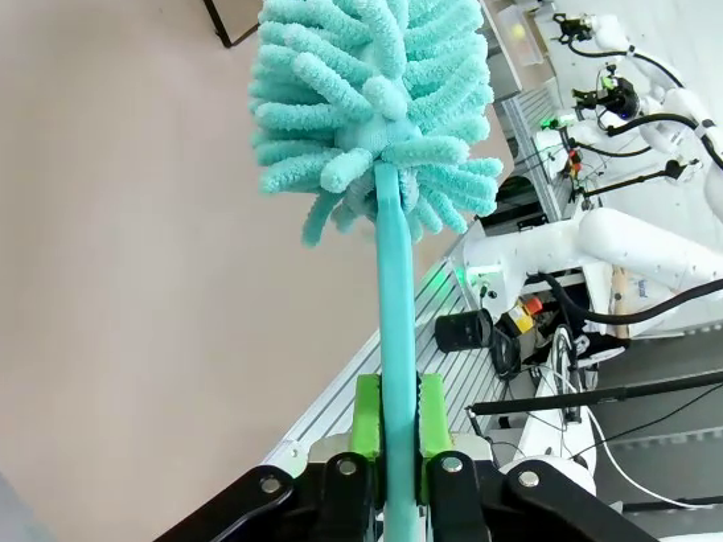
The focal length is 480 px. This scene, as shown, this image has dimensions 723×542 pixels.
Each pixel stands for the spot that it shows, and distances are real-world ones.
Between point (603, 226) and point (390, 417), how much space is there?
0.911 metres

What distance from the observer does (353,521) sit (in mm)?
84

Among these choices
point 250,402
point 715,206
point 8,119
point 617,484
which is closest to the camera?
point 8,119

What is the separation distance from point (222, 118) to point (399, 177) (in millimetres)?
383

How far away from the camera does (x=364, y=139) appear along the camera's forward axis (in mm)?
124

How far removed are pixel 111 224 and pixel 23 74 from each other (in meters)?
0.149

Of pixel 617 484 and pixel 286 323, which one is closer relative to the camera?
pixel 286 323

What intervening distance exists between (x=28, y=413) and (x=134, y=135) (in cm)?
24.3

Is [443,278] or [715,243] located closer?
[443,278]

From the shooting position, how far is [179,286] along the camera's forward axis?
386 mm

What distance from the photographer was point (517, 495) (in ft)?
0.291

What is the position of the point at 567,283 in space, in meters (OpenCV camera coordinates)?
(1.038, 0.062, 2.264)

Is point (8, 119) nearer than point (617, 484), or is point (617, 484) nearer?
point (8, 119)

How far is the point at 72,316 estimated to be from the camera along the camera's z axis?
1.002 feet

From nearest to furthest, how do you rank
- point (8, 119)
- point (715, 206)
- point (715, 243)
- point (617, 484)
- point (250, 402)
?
point (8, 119) < point (250, 402) < point (715, 206) < point (617, 484) < point (715, 243)

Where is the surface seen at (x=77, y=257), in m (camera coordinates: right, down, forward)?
(-0.213, -0.011, 0.317)

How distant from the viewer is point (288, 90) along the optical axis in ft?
0.439

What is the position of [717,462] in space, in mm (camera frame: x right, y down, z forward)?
(2369, 1261, 2379)

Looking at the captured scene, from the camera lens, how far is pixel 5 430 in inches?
9.72

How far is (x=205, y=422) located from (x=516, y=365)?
1027mm

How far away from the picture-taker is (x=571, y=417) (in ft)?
4.087

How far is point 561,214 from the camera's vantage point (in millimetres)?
2193

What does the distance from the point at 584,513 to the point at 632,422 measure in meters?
3.720
